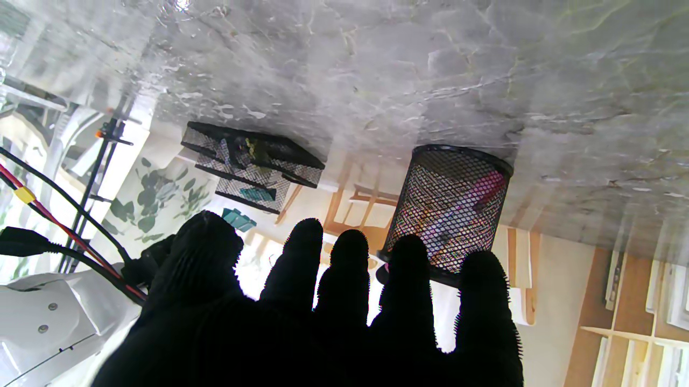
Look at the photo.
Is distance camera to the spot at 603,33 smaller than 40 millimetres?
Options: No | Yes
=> No
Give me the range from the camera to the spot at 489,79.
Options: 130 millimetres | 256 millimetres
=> 130 millimetres
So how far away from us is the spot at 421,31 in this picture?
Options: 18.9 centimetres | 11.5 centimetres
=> 11.5 centimetres
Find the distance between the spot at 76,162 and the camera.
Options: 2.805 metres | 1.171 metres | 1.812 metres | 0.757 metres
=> 1.171 metres
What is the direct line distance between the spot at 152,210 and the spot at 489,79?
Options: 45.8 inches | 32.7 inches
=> 45.8 inches
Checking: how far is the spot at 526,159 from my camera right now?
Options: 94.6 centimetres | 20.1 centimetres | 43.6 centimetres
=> 20.1 centimetres
